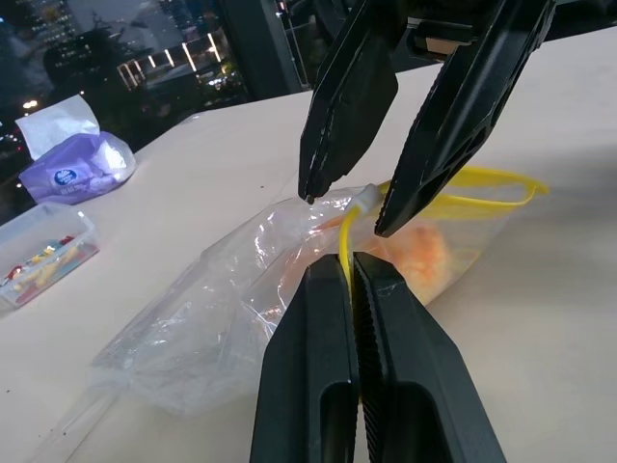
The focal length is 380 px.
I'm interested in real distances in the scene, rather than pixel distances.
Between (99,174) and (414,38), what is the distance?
487 millimetres

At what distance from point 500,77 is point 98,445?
21.7 centimetres

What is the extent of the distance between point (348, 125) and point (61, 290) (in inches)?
12.50

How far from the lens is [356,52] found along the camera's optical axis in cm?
11.4

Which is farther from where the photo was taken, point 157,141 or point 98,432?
point 157,141

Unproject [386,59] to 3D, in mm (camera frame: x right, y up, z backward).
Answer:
(25, 59, -126)

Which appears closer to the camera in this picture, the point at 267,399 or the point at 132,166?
the point at 267,399

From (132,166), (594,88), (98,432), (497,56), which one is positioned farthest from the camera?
(132,166)

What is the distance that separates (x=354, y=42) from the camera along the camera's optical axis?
0.11 metres

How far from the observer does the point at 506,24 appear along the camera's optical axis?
92 millimetres

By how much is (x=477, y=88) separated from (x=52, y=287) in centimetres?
37.1

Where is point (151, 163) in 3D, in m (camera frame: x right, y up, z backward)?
(-0.237, 0.109, -0.568)

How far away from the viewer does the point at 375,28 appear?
11.7 cm

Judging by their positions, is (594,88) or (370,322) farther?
(594,88)

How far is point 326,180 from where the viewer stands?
0.11 metres

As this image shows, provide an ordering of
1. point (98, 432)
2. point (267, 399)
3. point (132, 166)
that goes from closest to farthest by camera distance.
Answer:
1. point (267, 399)
2. point (98, 432)
3. point (132, 166)

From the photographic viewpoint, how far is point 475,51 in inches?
3.62

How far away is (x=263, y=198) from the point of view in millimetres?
341

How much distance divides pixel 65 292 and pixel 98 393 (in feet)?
0.51

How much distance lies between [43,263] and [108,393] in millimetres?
201

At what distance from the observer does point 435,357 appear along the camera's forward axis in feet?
0.21

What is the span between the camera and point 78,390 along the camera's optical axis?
20.9 centimetres

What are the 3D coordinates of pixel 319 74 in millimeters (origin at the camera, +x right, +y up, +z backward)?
(3, 50, -117)
